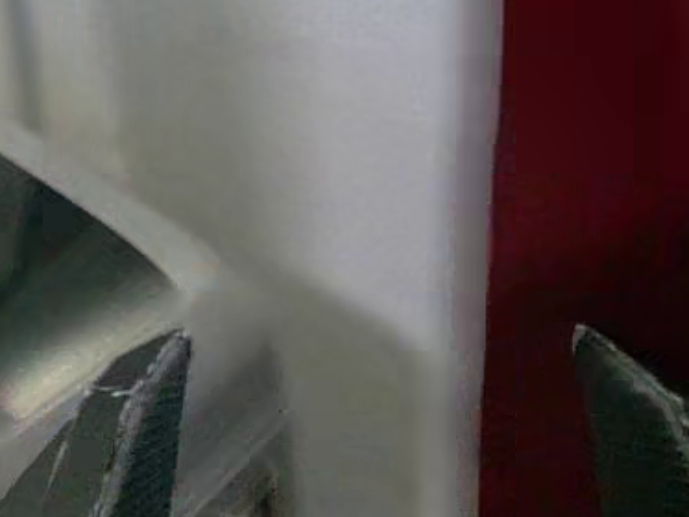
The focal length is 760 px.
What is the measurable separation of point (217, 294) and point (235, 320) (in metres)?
0.010

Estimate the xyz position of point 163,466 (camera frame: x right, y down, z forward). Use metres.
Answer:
(-0.023, 0.026, 0.092)

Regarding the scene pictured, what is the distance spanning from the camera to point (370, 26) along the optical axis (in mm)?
581

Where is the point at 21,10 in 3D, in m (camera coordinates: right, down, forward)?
(-0.319, -0.245, 0.717)

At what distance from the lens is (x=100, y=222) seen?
248 mm

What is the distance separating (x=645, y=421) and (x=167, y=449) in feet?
0.191

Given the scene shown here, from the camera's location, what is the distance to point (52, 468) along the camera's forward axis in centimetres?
7.9

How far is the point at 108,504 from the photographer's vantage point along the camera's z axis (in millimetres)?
75

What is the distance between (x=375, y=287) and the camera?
695mm

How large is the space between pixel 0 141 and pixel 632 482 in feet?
0.815

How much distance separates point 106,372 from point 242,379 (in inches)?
5.38

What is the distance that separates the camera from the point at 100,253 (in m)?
0.239

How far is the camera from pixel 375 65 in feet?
1.944

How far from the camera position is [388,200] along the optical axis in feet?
2.112

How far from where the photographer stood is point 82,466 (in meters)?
0.079

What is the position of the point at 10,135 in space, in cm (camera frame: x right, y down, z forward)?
(-12.6, -4.6, 27.3)
